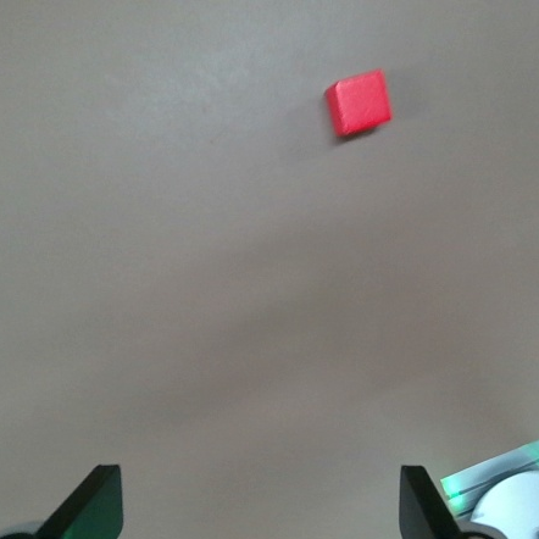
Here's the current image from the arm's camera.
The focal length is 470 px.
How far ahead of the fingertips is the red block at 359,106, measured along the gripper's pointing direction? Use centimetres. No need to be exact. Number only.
32
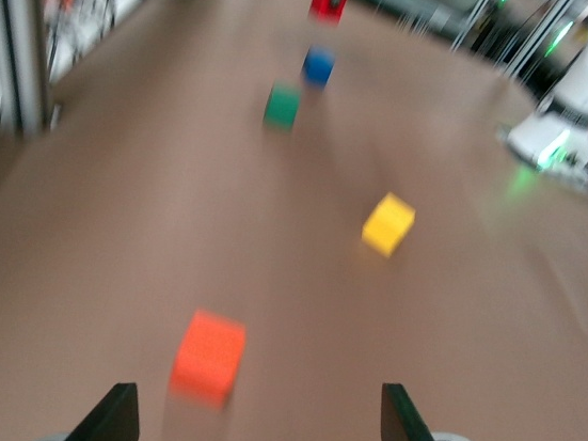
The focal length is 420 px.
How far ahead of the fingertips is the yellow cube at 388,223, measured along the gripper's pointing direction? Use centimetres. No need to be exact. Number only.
41
